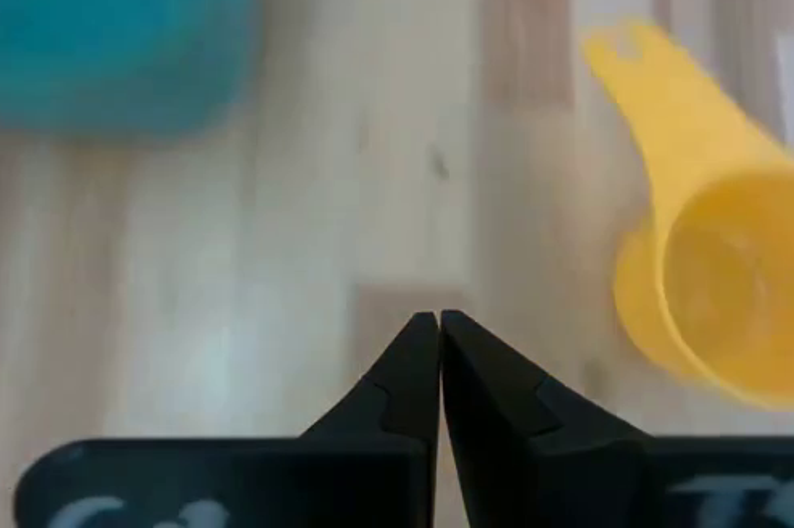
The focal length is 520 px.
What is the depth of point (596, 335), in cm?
19.7
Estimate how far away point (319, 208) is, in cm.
20.4
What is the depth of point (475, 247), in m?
0.20
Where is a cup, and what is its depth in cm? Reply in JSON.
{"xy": [748, 311], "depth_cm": 19.6}
